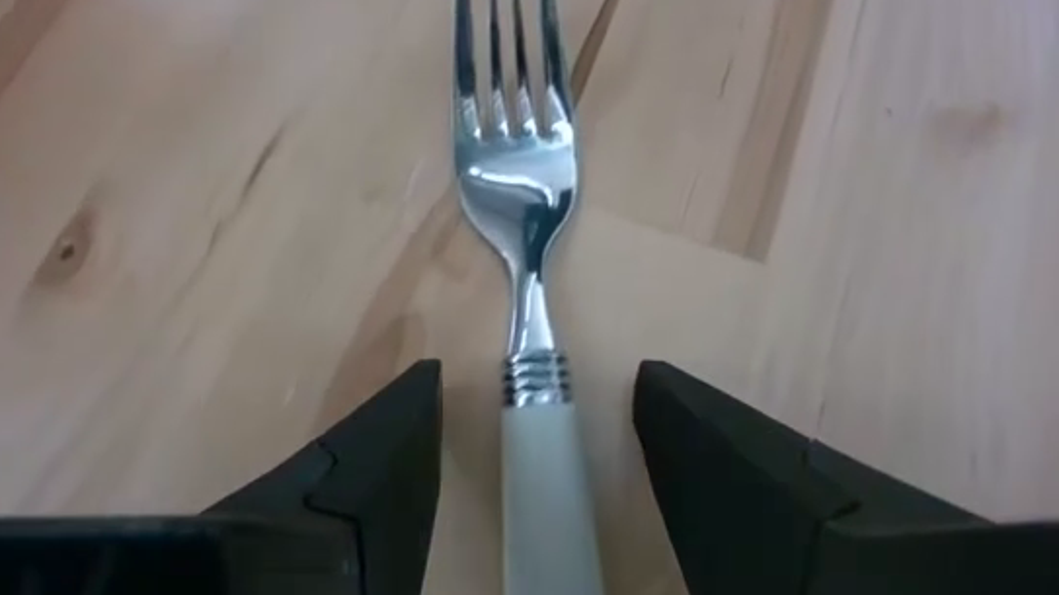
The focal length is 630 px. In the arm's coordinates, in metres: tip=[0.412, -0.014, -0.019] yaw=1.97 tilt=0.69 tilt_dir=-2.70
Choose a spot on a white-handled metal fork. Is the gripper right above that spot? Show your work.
White-handled metal fork: pixel (531, 291)
Where the gripper would land: (545, 387)
Error right in the image ≈ -0.003 m
Error up in the image ≈ 0.012 m
Image right, in the arm's axes = (cos(yaw), sin(yaw)) = (cos(1.97), sin(1.97)) = (-0.389, 0.921)
Image up, in the arm's axes = (-sin(yaw), cos(yaw)) = (-0.921, -0.389)
Move = error right × image right + error up × image up = -0.003 × (-0.389, 0.921) + 0.012 × (-0.921, -0.389) = (-0.010, -0.007) m
New position = tip + move = (0.412, -0.014) + (-0.010, -0.007) = (0.402, -0.021) m
Distance to move = √((-0.010)² + (-0.007)²) = 0.012 m
Lined up (within 0.02 m)? 0.012 < 0.02, so yes
